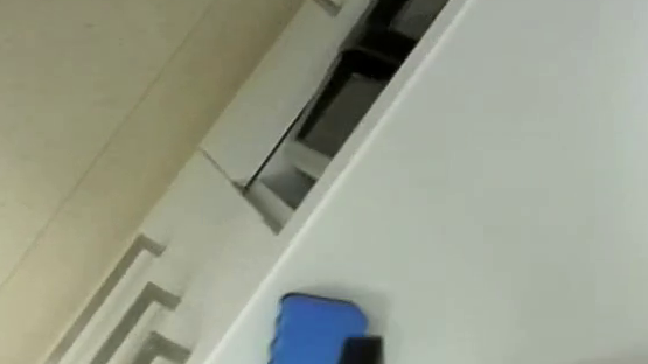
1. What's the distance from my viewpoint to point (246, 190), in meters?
0.951 meters
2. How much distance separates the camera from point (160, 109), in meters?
1.394 meters
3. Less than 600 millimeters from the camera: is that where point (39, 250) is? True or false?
false
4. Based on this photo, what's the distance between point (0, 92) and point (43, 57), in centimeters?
8.0 centimeters
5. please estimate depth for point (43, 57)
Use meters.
1.357 meters
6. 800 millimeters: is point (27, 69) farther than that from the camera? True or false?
true
